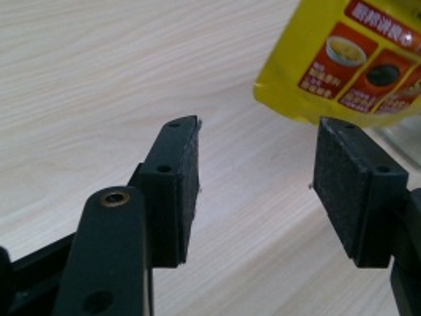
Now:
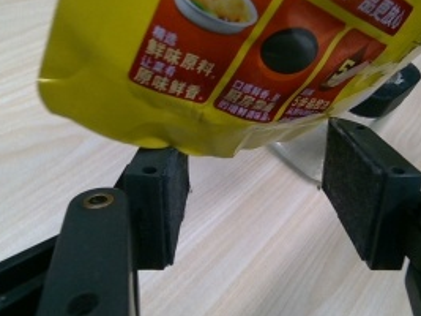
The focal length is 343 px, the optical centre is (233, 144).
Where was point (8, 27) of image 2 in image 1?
[151, 10]
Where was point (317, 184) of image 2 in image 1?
out of view
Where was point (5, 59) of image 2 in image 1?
[151, 38]
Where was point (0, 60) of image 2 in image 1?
[147, 39]
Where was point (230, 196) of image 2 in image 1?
hidden
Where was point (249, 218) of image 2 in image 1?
hidden
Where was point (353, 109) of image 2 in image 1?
out of view
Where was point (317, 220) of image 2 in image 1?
out of view
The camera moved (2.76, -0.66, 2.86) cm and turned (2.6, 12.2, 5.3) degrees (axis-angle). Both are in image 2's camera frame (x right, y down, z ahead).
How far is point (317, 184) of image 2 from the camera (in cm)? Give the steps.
Match in image 1: out of view, so can't triangulate
Depth ≈ 24.5 cm
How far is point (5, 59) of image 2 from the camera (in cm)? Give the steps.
Match in image 1: (151, 38)
Lens distortion: small
With the camera's turn undone = (151, 38) rotated by (-2.6, -12.2, -5.3) degrees = (60, 59)
Shift in x = 60 − 5 = 55 px
Pixels from centre = 60 − 233 = -173 px
Depth = (focal length × move right − pixels from centre × move ahead) ÷ shift = (343 × 2.76 − (-173) × 2.86) ÷ 55 = (946.68 − (-494.78)) ÷ 55 = 1441.46 ÷ 55 = 26.2 cm
